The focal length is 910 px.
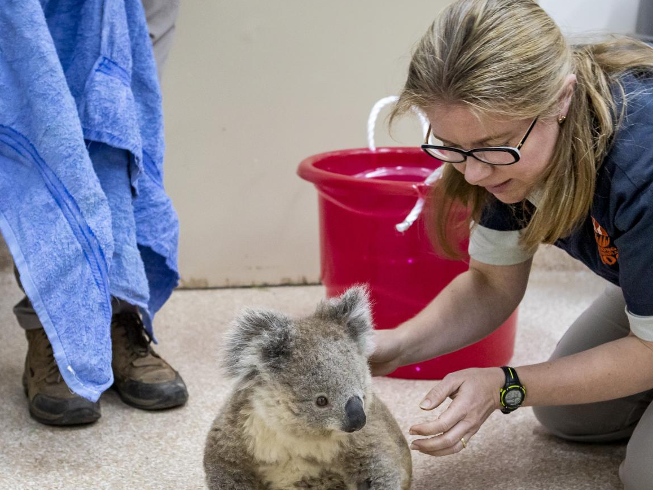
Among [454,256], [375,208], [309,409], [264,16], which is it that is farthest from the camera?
[264,16]

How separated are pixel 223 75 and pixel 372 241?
96 centimetres

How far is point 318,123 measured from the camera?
3.01 m

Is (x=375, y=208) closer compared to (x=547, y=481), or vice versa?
(x=547, y=481)

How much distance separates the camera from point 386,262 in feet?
7.47

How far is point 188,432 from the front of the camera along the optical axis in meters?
2.04

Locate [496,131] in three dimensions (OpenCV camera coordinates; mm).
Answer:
(246, -164, 1306)

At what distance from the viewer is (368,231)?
7.42 feet

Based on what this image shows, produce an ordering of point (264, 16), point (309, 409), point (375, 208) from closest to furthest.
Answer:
1. point (309, 409)
2. point (375, 208)
3. point (264, 16)

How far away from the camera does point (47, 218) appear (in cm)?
185

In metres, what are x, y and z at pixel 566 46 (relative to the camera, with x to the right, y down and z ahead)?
(0.37, -0.30, 1.37)

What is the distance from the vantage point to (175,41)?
2890 millimetres

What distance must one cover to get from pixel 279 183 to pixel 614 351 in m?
1.72

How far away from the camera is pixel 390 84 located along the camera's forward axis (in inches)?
118

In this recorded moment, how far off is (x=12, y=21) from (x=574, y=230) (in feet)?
3.87

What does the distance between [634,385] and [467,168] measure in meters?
0.50

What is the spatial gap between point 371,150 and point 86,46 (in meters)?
0.83

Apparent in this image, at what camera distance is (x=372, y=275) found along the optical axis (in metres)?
2.30

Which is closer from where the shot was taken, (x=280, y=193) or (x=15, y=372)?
(x=15, y=372)

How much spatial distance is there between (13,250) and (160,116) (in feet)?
1.54

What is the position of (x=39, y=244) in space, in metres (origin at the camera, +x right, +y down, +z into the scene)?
(-0.56, 0.00, 1.84)

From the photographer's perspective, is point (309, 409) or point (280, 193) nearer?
point (309, 409)

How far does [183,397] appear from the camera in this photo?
2173mm
